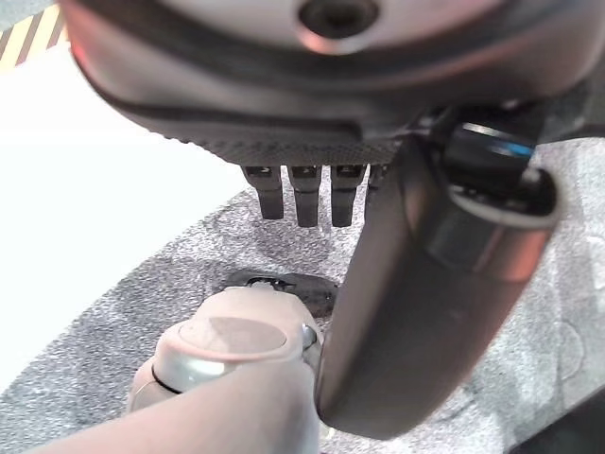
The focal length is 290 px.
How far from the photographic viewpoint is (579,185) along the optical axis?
0.571 metres

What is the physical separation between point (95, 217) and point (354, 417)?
1.692ft

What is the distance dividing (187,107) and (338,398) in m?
0.087

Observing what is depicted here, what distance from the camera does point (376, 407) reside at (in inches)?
3.28

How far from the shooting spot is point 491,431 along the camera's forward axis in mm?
493

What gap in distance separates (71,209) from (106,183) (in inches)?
2.53

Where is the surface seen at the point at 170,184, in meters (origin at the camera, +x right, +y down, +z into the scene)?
(-0.238, -0.087, 0.465)

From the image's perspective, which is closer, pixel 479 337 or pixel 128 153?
pixel 479 337

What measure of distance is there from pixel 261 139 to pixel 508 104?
0.054 meters

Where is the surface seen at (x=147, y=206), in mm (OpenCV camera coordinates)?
(-271, -51, 458)

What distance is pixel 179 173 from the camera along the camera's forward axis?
46.8cm

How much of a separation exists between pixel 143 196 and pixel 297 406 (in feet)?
1.486

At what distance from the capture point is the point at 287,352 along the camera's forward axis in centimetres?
16.5

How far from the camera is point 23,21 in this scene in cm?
46.4

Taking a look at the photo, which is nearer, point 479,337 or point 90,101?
point 479,337

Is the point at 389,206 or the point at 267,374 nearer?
the point at 389,206

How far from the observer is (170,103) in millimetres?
60

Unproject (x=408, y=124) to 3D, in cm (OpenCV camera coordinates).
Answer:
(1.9, -2.4, 6.0)

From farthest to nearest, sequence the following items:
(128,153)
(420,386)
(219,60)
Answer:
(128,153)
(420,386)
(219,60)

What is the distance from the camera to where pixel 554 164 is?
0.571 metres

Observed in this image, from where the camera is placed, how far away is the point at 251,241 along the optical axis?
0.471 m

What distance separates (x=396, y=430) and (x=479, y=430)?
1.793 ft

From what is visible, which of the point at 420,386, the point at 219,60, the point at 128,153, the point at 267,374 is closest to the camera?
the point at 219,60
